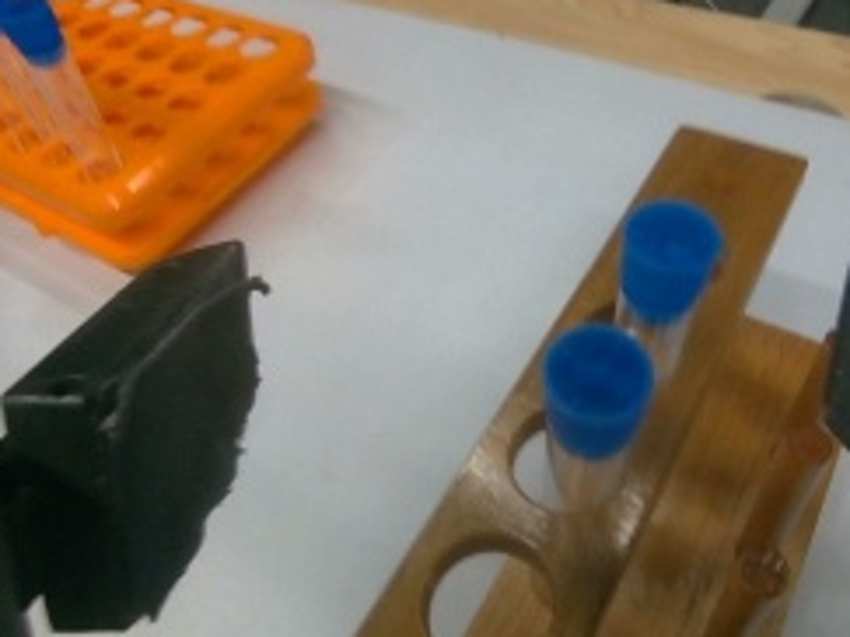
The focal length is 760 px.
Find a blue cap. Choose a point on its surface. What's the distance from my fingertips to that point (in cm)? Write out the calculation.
Where the fingertips would meet: at (523, 292), depth ~ 11.2 cm
Blue cap: at (596, 369), depth ~ 11.4 cm
Ahead = object depth - fingertip depth = 11.4 - 11.2 = 0.2 cm
Right of the fingertips ~ 1.1 cm
Down from the fingertips ~ 1.2 cm
Straight-line distance = sqrt(ahead**2 + right**2 + down**2) = sqrt(0.2**2 + 1.1**2 + 1.2**2) = 1.6 cm
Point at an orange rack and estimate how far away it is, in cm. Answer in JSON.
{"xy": [204, 89], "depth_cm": 31.3}
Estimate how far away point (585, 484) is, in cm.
12.9
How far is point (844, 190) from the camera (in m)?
0.30
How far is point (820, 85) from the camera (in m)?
0.38
